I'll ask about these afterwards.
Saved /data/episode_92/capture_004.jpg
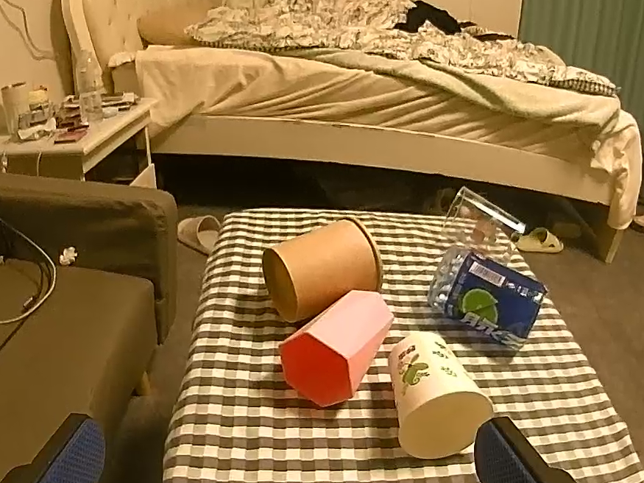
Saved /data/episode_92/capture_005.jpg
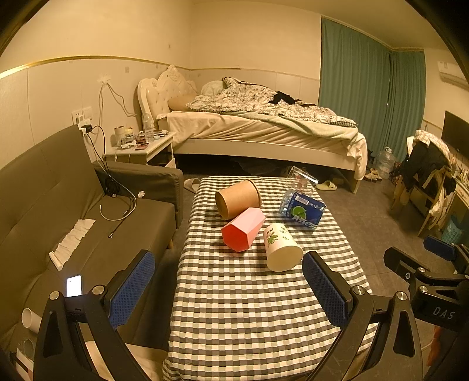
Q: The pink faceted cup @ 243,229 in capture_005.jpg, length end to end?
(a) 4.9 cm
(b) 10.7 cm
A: b
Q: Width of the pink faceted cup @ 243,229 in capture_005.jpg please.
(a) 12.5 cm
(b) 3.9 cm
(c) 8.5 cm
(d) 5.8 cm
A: d
